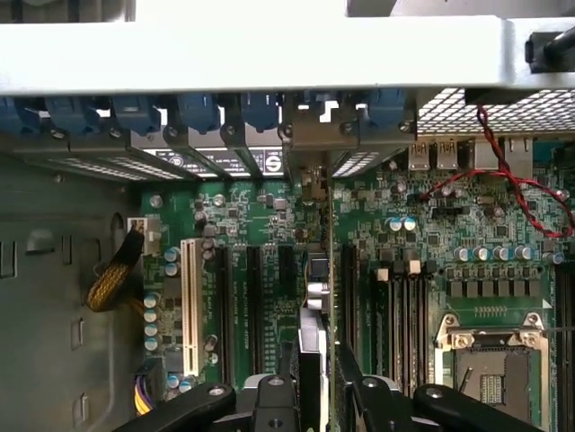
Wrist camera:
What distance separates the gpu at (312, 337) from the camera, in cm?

12.5 cm.

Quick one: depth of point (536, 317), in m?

0.233 m.

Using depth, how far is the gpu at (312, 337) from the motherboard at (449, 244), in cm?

15.1 cm.

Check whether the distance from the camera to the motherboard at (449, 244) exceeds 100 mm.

Yes.

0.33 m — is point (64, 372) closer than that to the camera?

Yes.

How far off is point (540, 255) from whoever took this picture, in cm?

23.4 cm.

